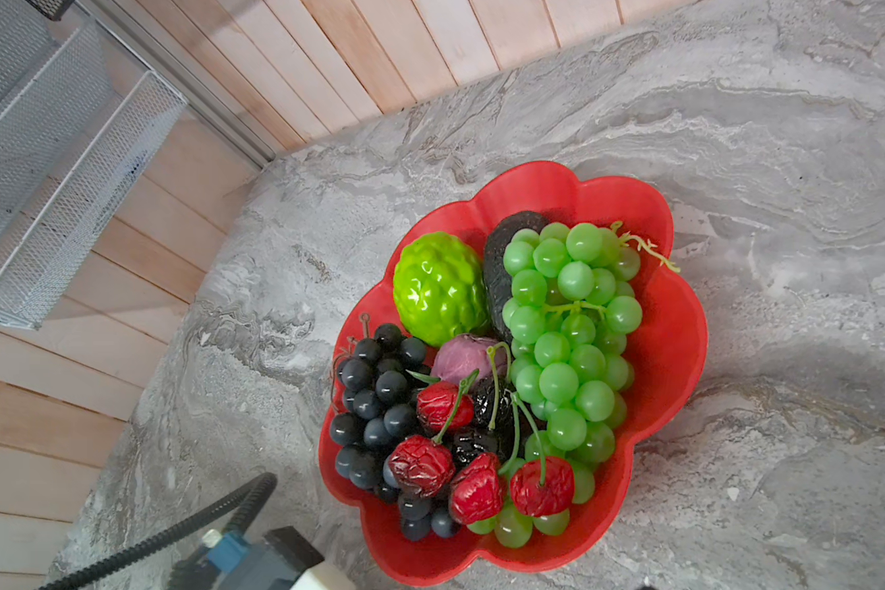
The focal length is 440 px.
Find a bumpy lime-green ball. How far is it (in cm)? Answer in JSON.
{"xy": [441, 295], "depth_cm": 27.6}
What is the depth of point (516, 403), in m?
0.23
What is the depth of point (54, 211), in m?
0.48
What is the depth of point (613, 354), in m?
0.23
